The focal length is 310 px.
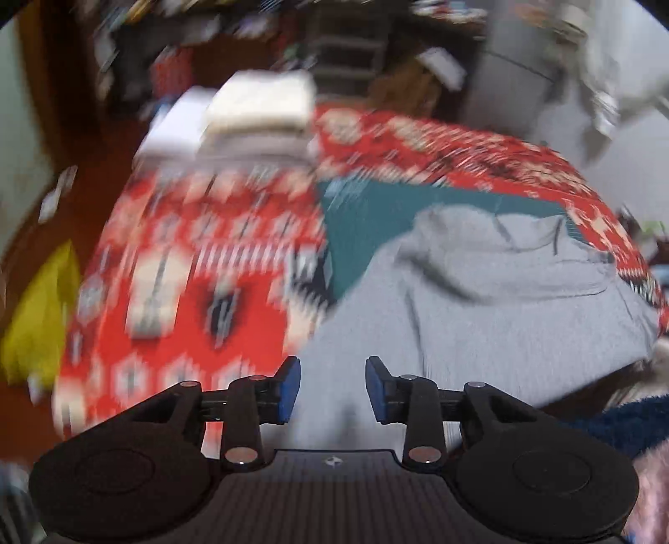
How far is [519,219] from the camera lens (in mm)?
378

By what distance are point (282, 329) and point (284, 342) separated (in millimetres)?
12

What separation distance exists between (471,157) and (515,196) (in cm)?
12.1

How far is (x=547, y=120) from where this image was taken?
1.353 meters

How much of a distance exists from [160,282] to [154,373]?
0.092 meters

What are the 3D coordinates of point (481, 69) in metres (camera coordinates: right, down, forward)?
(0.815, -1.228, 1.250)

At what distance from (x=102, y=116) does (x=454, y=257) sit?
2.259 metres

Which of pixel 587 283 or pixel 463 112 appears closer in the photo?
pixel 587 283

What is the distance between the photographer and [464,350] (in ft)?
0.811

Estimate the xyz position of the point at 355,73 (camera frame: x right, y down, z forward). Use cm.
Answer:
(13.9, -140.6, 165.0)

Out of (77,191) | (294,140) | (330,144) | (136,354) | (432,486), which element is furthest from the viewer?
(77,191)

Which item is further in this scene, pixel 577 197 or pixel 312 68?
pixel 312 68

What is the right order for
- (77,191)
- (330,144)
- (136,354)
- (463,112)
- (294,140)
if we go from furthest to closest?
(463,112) → (77,191) → (330,144) → (294,140) → (136,354)

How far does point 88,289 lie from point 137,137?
1.823 meters

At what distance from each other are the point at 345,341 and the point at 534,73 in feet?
6.540

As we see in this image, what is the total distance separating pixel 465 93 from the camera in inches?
54.89

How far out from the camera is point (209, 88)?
1.529 m

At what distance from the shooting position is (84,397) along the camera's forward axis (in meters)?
0.187

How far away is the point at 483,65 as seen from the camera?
4.009ft

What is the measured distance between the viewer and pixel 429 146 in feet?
1.631

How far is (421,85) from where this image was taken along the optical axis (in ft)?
4.662

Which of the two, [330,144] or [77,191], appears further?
[77,191]

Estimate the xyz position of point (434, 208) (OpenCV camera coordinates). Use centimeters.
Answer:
(12.7, -10.6, 37.0)
